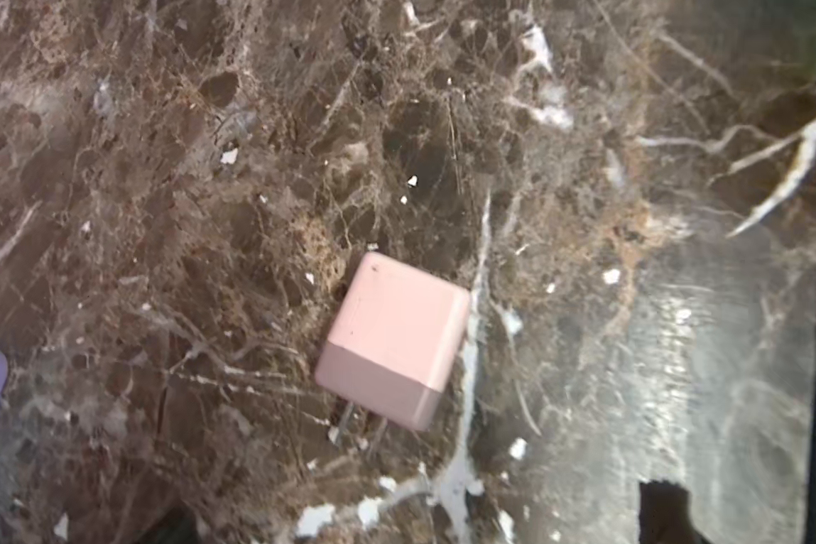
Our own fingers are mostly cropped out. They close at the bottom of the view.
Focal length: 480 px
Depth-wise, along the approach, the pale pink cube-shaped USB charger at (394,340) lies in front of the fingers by seven centimetres.
